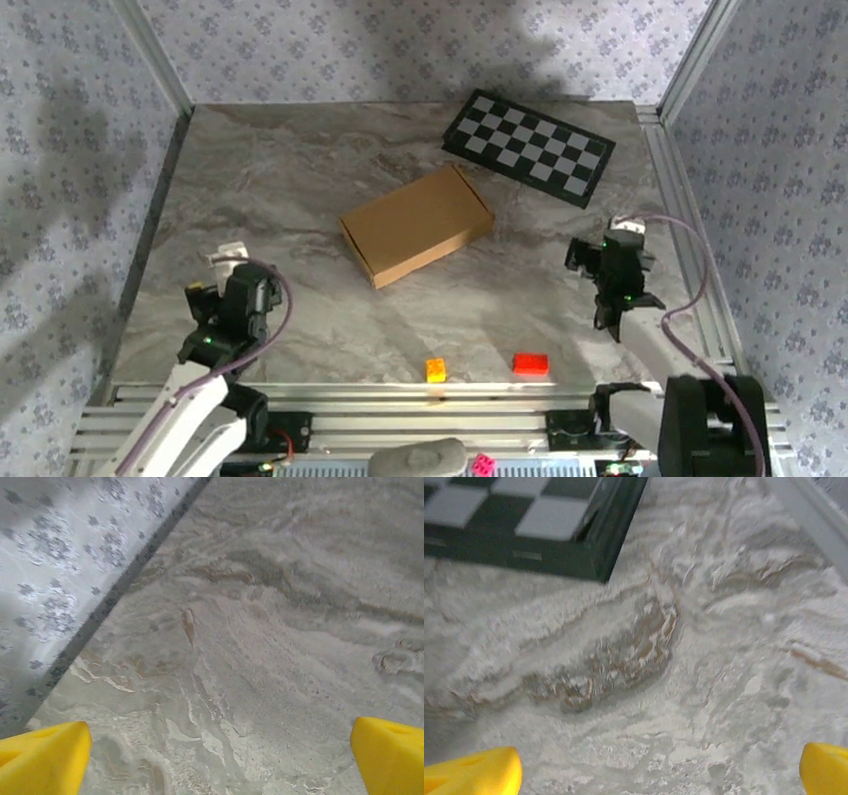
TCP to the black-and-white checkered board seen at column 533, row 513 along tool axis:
15 cm
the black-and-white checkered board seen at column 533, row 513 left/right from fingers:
left: 9 cm
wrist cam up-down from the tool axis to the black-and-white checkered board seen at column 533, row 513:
up: 8 cm
